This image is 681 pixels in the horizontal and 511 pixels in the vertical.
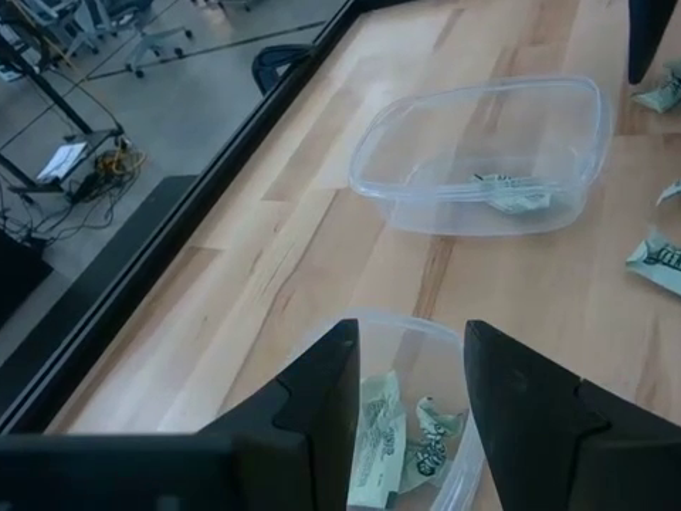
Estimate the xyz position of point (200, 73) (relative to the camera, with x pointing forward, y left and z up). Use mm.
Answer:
(3413, 1009, 1326)

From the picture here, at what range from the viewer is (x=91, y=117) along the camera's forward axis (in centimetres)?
336.1

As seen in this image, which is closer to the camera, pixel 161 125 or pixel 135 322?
pixel 135 322

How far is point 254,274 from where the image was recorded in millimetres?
334

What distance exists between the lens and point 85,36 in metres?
4.079

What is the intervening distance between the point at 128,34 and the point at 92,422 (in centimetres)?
477.2

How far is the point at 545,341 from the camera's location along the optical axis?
0.692ft

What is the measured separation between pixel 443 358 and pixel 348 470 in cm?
15.1

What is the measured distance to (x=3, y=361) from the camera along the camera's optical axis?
2.038m

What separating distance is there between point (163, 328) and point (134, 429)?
74mm

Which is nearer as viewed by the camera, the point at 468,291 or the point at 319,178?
the point at 468,291

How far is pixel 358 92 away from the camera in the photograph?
45.3 cm

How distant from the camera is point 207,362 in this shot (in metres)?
0.298

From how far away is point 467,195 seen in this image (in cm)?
25.3

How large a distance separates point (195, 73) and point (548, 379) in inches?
149.90

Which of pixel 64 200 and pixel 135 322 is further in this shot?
pixel 64 200

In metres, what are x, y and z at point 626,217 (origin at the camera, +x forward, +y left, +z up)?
(0.234, -0.153, 0.020)
